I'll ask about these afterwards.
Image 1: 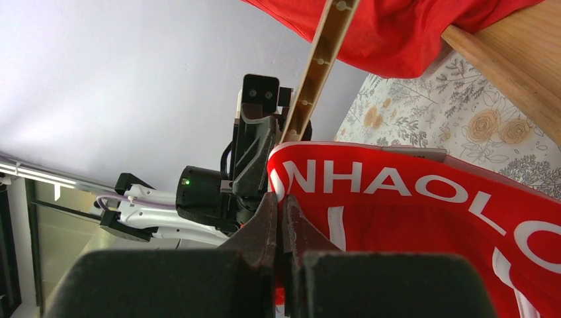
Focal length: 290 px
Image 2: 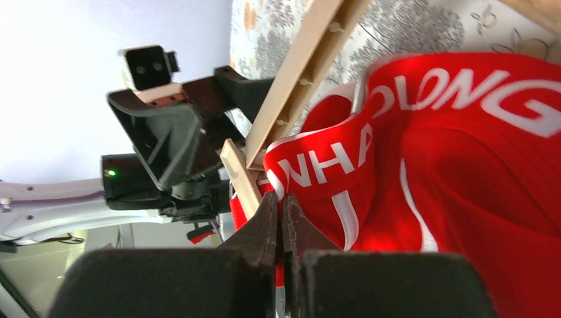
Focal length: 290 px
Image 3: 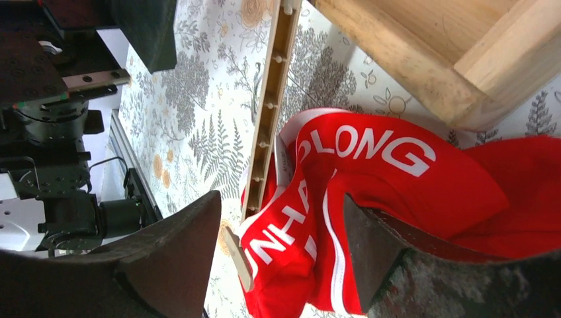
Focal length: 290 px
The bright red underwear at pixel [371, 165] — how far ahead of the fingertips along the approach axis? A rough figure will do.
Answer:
1 cm more.
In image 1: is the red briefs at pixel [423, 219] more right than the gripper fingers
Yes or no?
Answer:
yes
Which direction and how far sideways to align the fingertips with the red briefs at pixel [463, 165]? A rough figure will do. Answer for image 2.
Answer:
Roughly 9 cm to the right.
